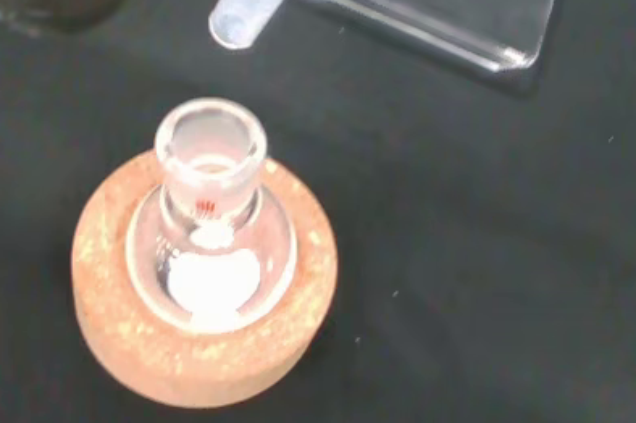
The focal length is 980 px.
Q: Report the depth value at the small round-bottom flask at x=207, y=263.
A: About 286 millimeters.
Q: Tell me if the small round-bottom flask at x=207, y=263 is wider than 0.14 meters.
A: No
